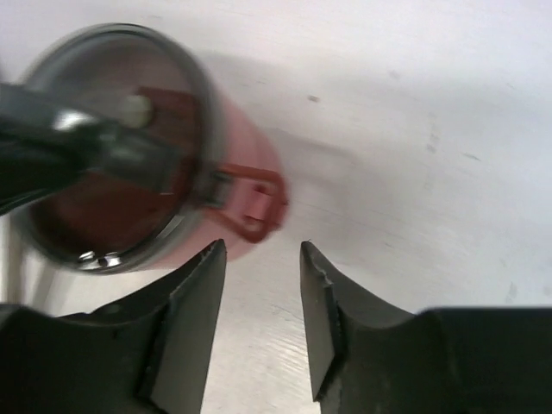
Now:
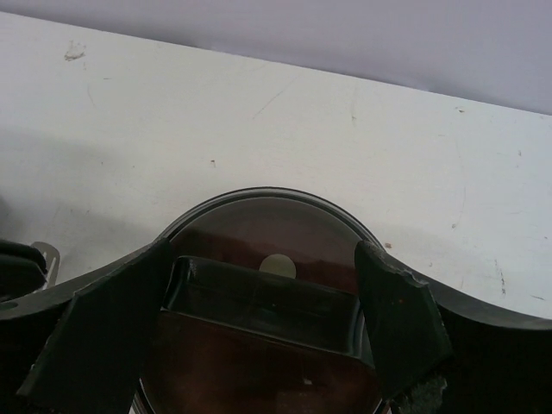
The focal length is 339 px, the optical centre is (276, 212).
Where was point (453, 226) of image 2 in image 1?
[391, 75]
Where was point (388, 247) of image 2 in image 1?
[311, 101]
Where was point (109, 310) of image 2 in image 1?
on the gripper
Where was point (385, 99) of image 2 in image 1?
out of view
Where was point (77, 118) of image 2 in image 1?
out of view
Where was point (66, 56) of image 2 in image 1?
out of view
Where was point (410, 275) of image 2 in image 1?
on the gripper
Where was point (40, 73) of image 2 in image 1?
out of view
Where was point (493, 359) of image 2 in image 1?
on the gripper
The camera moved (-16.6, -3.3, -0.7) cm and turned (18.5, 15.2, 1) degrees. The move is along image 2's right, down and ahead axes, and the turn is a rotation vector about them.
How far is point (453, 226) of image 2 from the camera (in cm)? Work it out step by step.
Same point in image 1: (391, 75)
Lens distortion: small
With the camera's turn undone = (391, 75) rotated by (-18.5, -15.2, -1) degrees = (291, 194)
Parallax in x = 291 - 453 = -162 px
Pixels from centre = 291 - 276 = 15 px
Depth = (focal length * move right - pixels from centre * move ahead) / parallax = (339 * (-16.6) - 15 * (-0.7)) / (-162) = (-5627.4 - (-10.5)) / (-162) = -5616.9 / (-162) = 34.7 cm
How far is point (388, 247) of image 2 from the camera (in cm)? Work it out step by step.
Same point in image 1: (311, 101)
Lens distortion: small
With the camera's turn undone = (311, 101) rotated by (-18.5, -15.2, -1) degrees = (219, 215)
Parallax in x = 219 - 388 = -169 px
Pixels from centre = 219 - 276 = -57 px
Depth = (focal length * move right - pixels from centre * move ahead) / parallax = (339 * (-16.6) - (-57) * (-0.7)) / (-169) = (-5627.4 - 39.9) / (-169) = -5667.3 / (-169) = 33.5 cm
